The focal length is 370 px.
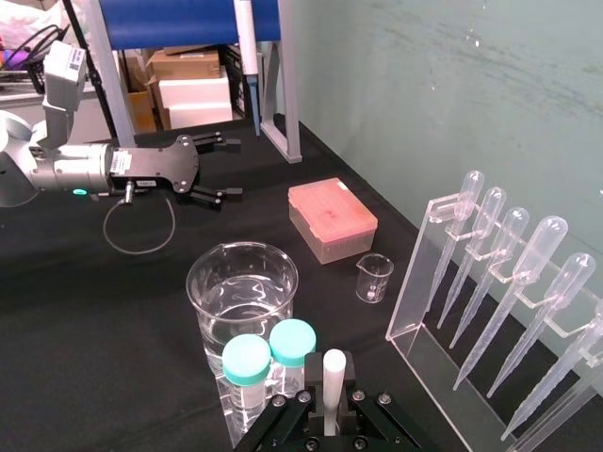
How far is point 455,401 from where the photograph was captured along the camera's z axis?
0.356 m

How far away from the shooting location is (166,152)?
441mm

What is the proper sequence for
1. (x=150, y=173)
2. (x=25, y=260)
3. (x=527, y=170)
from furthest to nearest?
(x=527, y=170)
(x=25, y=260)
(x=150, y=173)

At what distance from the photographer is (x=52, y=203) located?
0.583m

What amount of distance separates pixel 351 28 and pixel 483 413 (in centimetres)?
103.2

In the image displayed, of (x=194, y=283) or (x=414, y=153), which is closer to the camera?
(x=194, y=283)

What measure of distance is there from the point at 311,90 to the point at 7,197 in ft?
3.764

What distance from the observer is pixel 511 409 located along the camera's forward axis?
0.358 meters

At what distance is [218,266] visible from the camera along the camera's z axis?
13.74 inches

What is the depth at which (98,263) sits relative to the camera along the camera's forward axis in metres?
0.488

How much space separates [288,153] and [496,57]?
0.413 m

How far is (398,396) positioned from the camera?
363mm

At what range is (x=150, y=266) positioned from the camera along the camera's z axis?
19.09 inches

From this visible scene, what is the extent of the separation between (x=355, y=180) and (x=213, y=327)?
0.440 meters

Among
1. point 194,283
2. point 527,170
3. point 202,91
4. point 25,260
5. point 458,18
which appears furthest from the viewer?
point 202,91

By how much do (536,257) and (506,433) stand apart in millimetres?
166

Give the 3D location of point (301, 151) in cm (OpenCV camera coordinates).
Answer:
(-0.6, -16.2, 74.7)

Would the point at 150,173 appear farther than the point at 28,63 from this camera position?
No

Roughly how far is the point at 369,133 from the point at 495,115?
1.455 ft

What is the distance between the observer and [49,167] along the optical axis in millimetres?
397

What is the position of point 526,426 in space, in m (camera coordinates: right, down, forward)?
(0.210, 0.185, 0.350)

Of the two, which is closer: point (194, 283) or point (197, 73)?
point (194, 283)

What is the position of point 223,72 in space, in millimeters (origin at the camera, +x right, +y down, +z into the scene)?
(-381, -750, 1730)
